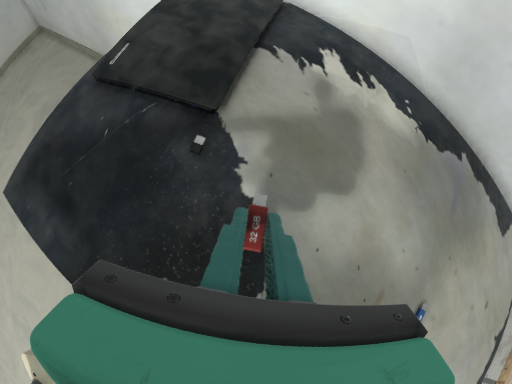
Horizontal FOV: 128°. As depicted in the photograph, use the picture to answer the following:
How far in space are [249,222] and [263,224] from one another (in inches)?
0.50

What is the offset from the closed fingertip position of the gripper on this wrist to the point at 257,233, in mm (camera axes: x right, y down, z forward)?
(1, 9, -3)

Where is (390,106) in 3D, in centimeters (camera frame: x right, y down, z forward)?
(25.0, -15.9, 35.3)

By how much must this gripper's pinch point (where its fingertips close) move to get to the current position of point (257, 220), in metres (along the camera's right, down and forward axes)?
(0.001, -0.002, 0.000)

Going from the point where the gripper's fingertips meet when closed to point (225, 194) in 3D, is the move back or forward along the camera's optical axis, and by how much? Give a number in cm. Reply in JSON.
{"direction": "forward", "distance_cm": 6.8}

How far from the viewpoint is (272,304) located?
7.1 centimetres

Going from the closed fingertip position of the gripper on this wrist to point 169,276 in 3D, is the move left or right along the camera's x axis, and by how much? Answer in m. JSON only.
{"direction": "left", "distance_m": 0.102}

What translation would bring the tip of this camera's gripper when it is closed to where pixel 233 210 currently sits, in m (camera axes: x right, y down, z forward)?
(-0.027, -0.006, 0.065)

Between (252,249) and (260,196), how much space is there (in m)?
0.050

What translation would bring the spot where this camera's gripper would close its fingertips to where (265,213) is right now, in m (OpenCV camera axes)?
(0.009, -0.008, 0.002)

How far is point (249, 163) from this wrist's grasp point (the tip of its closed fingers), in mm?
103

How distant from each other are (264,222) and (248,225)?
0.048 ft

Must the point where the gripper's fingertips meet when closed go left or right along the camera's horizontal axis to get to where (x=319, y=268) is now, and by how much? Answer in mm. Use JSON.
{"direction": "right", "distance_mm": 80}

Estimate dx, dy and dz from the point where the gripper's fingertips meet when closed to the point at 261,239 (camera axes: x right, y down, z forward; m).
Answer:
(0.005, 0.015, -0.004)

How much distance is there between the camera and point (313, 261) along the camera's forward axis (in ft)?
0.894

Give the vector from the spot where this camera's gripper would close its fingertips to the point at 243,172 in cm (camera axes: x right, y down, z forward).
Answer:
(-1.6, -5.2, 7.7)

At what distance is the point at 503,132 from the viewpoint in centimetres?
29.6

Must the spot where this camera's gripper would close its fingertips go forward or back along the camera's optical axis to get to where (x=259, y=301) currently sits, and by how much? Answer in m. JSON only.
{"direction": "back", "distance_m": 0.135}

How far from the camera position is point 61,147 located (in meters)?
0.250

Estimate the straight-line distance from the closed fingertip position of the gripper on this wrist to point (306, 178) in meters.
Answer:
0.119
